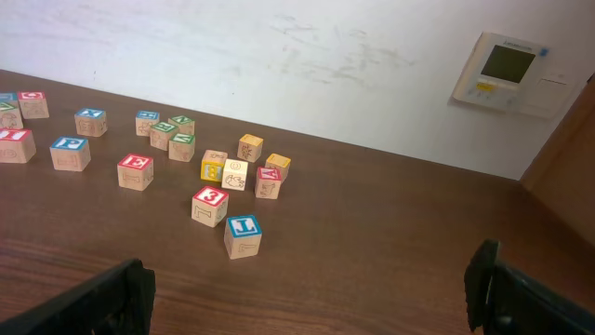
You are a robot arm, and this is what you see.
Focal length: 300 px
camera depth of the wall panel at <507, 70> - 0.554 metres
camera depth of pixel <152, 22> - 0.526 metres
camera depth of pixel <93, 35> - 0.537 metres
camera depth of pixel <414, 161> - 0.636 metres
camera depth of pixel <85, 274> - 0.258 metres
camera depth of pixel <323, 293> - 0.299 metres
